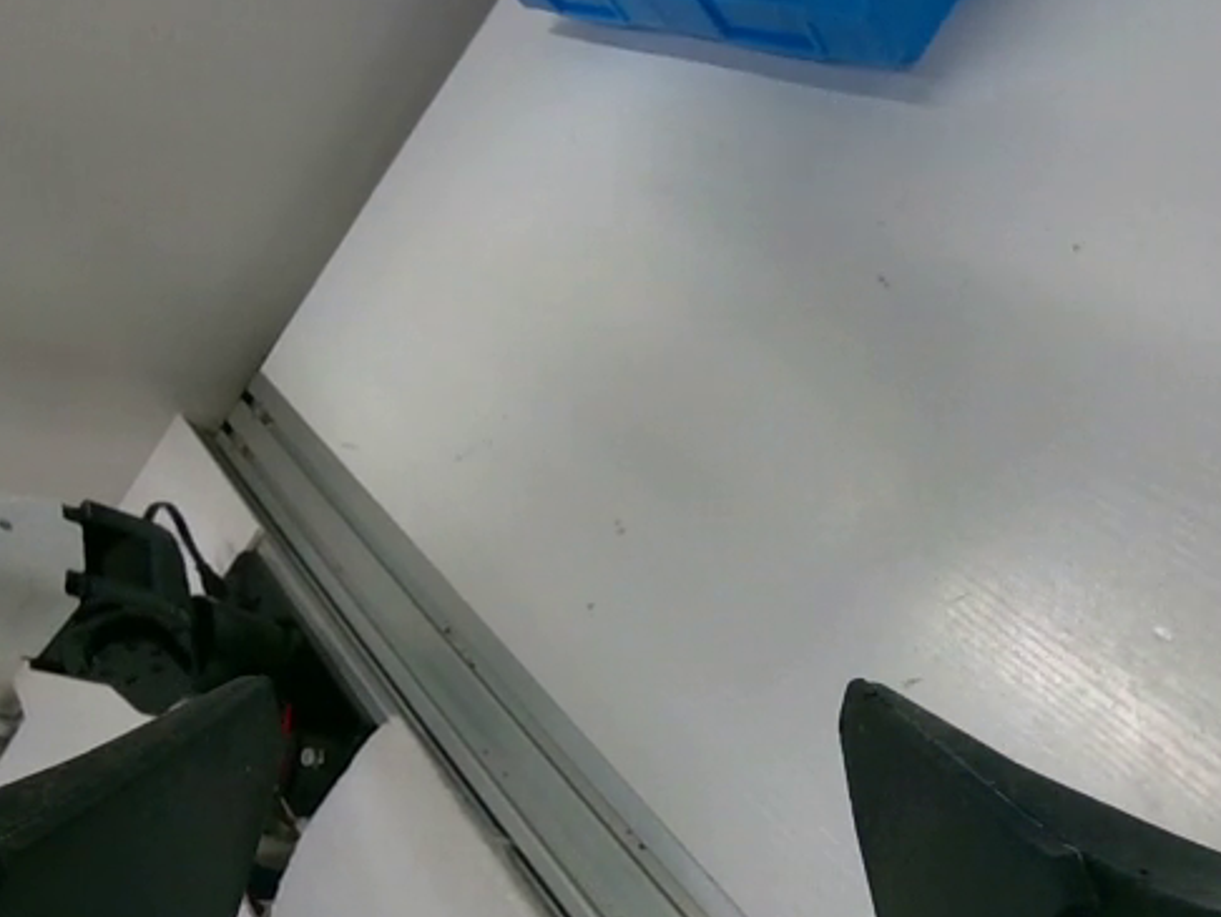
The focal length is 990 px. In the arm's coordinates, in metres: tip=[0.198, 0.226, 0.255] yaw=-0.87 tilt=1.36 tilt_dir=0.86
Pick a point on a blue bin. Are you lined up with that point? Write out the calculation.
Blue bin: at (878, 23)
Spot straight below the gripper: (1018, 882)
Gap right in the picture ≈ 0.019 m (as if seen from straight overhead; perspective puts the point's pixel left of the landing spot)
Gap up in the picture ≈ 0.342 m
Picture right, in the arm's axes = (cos(yaw), sin(yaw)) = (cos(-0.87), sin(-0.87)) = (0.645, -0.764)
Picture up, in the arm's axes = (-sin(yaw), cos(yaw)) = (0.764, 0.645)
Move = gap right · picture right + gap up · picture up = 0.019 · (0.645, -0.764) + 0.342 · (0.764, 0.645) = (0.274, 0.206) m
Target = tip + move = (0.198, 0.226) + (0.274, 0.206) = (0.472, 0.432) m
Distance to move = √(0.274² + 0.206²) = 0.343 m
Lined up (within 0.02 m)? 0.343 ≥ 0.02, so no
